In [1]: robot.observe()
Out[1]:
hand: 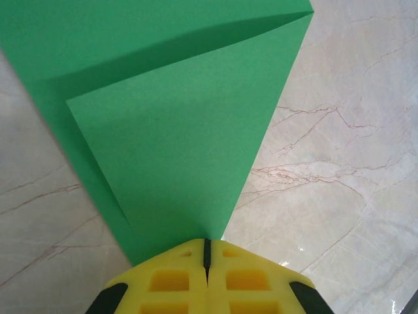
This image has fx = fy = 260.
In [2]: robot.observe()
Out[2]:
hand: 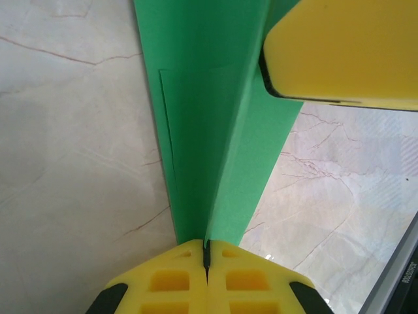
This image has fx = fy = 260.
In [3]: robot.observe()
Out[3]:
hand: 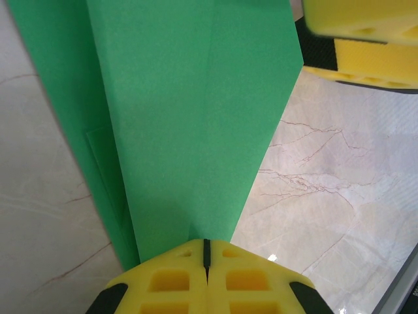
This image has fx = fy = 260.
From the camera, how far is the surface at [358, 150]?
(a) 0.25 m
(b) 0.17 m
(b) 0.17 m
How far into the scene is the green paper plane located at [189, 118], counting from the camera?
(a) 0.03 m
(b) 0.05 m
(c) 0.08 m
(c) 0.08 m
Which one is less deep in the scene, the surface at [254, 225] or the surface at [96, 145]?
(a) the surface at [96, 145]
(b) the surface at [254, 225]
(a) the surface at [96, 145]
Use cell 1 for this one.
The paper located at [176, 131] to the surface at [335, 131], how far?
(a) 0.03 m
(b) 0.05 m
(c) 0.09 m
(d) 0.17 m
(c) 0.09 m
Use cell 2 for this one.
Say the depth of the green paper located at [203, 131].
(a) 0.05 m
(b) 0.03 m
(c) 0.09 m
(c) 0.09 m
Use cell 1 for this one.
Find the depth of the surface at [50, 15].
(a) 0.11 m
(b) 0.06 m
(b) 0.06 m
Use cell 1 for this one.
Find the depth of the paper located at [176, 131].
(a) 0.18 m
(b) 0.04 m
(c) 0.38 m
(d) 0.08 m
(d) 0.08 m
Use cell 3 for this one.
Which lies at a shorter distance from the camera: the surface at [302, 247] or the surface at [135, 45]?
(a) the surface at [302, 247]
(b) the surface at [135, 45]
(b) the surface at [135, 45]
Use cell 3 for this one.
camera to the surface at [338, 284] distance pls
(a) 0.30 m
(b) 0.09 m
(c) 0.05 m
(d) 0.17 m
(d) 0.17 m
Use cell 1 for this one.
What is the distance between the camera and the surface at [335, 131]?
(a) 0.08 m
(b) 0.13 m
(b) 0.13 m
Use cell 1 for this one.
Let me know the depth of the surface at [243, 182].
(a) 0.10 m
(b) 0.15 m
(a) 0.10 m
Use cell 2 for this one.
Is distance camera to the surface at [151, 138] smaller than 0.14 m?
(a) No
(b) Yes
(b) Yes
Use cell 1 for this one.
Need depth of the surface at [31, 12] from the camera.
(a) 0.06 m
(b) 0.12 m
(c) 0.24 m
(a) 0.06 m
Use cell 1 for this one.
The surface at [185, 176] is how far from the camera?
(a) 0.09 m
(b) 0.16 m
(a) 0.09 m
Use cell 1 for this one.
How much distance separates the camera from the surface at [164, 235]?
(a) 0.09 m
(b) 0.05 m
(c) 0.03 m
(a) 0.09 m
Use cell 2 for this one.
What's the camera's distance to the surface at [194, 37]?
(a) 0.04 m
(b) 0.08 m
(b) 0.08 m
